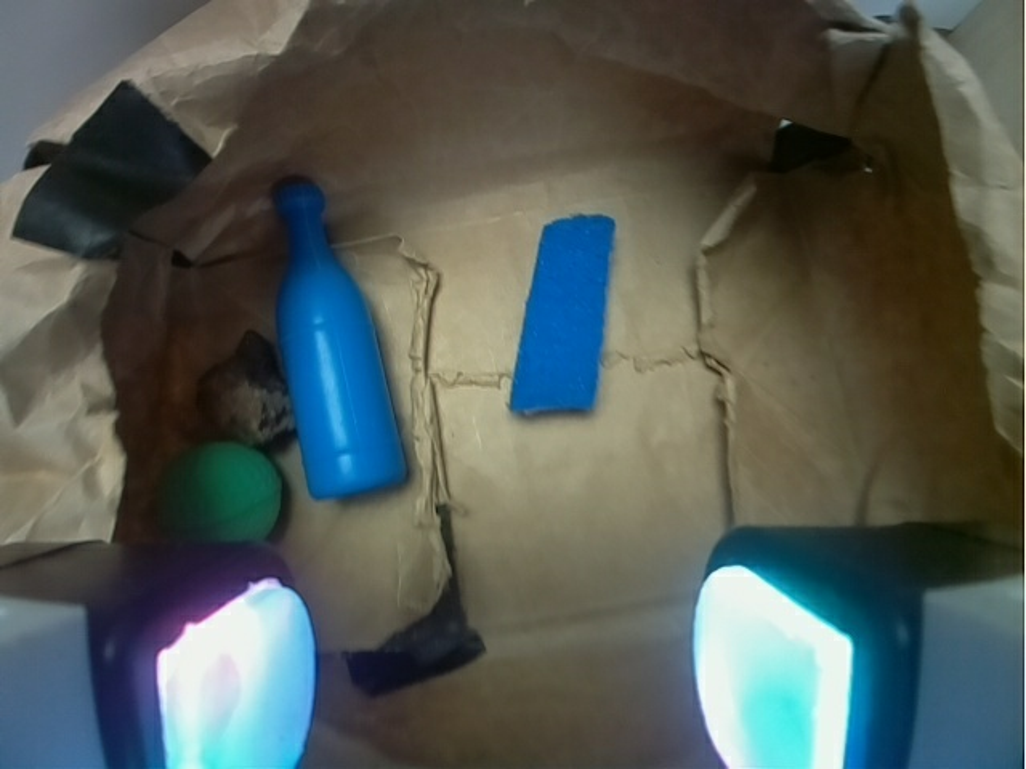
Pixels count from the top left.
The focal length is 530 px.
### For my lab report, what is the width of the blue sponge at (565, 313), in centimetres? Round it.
Something like 3 centimetres.

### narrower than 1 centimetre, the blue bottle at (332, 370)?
Nope

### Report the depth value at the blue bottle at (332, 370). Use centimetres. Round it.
About 17 centimetres from the camera.

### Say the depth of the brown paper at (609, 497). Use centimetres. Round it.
Roughly 19 centimetres.

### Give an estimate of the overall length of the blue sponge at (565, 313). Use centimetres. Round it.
Around 7 centimetres, longest side.

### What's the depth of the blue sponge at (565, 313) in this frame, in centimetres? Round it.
Around 18 centimetres.

